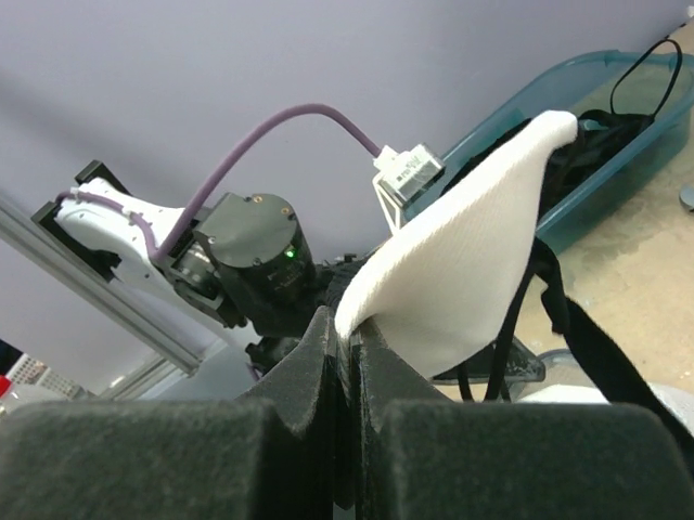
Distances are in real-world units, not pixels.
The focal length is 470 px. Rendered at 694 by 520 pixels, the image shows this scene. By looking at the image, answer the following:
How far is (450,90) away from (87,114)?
52.7 cm

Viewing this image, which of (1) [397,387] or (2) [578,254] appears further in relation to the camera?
(2) [578,254]

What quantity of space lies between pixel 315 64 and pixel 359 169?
6.85 inches

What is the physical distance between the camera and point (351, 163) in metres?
0.76

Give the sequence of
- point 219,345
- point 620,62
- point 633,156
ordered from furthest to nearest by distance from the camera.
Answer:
point 219,345 > point 620,62 > point 633,156

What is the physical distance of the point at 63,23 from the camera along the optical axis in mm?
578

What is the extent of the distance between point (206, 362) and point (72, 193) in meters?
0.44

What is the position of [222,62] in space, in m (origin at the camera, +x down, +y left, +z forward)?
(-0.268, 0.168, 0.641)

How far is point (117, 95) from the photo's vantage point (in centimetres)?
63.2

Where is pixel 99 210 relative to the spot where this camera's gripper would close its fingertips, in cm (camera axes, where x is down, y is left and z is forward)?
(-6.5, 23.7, 30.2)

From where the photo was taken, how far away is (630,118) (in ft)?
2.04

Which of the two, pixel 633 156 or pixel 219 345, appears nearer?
pixel 633 156

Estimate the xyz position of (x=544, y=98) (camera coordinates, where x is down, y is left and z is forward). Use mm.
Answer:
(-243, -296, 703)

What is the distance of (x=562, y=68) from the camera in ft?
2.26

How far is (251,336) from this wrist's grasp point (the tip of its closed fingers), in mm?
389

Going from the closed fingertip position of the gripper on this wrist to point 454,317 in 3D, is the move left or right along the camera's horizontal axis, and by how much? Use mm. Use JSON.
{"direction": "right", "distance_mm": 32}

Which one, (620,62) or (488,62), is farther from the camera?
(488,62)

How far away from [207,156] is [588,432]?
0.72 m

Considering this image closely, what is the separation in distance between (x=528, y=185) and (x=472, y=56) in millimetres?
683

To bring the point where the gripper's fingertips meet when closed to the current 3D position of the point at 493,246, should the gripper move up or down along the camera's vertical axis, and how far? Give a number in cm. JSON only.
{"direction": "up", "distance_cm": 2.1}

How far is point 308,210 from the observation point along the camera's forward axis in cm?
78.1

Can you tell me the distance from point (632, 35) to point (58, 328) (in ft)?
3.98

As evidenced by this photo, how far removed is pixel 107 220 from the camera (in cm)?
44.0

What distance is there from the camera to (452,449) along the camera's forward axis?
0.104 ft

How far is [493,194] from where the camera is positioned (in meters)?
0.12

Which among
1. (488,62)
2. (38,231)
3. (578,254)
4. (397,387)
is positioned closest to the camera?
(397,387)

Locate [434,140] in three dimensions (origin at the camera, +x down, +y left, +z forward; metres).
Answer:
(-0.196, -0.143, 0.772)
